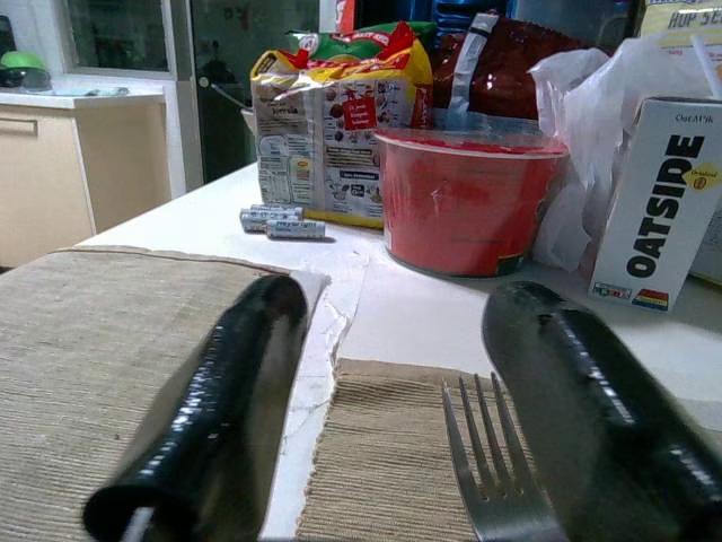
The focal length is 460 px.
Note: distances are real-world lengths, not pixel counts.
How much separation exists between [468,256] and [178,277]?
185 mm

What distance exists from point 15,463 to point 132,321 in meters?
0.090

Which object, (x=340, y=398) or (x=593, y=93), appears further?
(x=593, y=93)

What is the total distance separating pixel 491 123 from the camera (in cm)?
37.9

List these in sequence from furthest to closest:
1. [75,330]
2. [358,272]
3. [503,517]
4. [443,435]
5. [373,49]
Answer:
[373,49] → [358,272] → [75,330] → [443,435] → [503,517]

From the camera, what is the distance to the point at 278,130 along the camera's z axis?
39.8 centimetres

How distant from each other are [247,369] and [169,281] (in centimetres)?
22.3

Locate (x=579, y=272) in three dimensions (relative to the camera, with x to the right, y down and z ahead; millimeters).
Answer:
(148, 5, 303)

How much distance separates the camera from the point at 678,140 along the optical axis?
23.2 cm

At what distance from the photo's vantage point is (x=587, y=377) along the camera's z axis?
0.213 ft

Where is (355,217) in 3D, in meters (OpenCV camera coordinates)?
(-0.004, -0.042, 0.397)

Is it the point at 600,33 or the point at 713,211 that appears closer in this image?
the point at 713,211

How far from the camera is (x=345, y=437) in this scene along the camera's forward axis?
6.42 inches

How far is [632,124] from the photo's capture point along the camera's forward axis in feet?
0.798

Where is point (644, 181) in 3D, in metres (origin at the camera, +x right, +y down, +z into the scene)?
(0.156, -0.046, 0.246)

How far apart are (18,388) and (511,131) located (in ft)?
1.180

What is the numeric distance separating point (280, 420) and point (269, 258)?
246 millimetres

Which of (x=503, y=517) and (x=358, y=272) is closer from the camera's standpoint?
(x=503, y=517)

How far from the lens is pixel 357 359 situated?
21.1 centimetres

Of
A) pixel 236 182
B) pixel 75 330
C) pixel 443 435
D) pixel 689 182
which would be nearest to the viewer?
pixel 443 435

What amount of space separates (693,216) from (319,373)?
8.51 inches

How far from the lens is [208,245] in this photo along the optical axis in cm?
33.4

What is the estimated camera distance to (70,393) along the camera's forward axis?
173 millimetres
